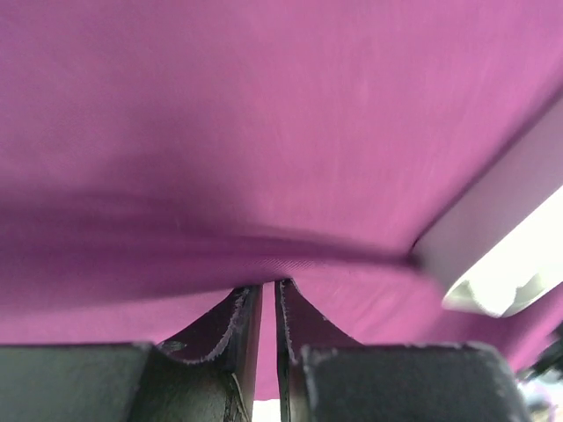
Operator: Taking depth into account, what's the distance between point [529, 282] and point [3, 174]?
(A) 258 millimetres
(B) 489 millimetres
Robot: A
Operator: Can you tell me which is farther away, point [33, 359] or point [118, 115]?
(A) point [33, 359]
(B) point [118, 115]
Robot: B
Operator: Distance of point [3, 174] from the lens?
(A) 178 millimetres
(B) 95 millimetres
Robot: B
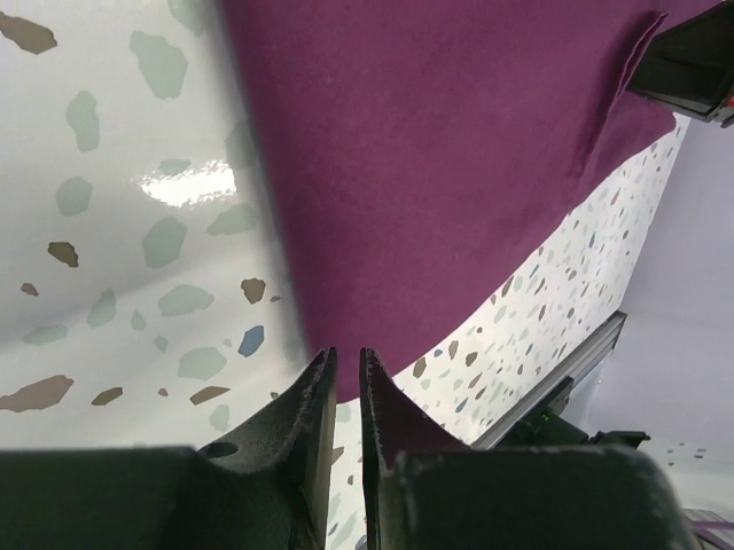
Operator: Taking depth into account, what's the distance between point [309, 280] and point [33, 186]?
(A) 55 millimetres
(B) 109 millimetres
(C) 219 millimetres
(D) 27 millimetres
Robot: B
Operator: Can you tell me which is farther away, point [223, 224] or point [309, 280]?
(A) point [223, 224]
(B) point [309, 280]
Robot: B
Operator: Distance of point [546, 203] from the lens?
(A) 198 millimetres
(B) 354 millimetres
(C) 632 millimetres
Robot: B
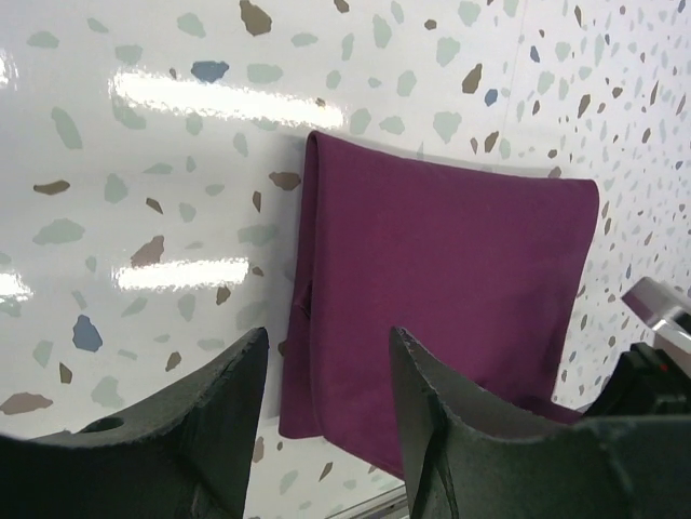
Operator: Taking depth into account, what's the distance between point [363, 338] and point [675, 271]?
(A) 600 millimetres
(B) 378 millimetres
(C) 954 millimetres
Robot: A
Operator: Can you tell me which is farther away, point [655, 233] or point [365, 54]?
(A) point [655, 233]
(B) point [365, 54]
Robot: A
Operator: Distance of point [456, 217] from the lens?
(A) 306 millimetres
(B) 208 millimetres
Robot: A
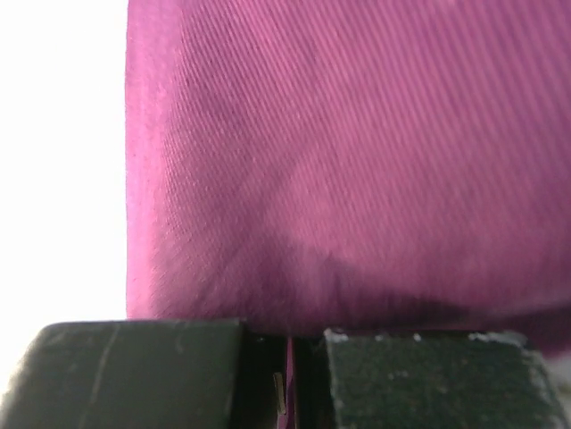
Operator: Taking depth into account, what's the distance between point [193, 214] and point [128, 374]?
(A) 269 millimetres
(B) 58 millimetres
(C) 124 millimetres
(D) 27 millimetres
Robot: B
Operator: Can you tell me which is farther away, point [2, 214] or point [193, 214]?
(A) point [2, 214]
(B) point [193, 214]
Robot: A
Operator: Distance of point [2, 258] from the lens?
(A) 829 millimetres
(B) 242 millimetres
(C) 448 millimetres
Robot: C
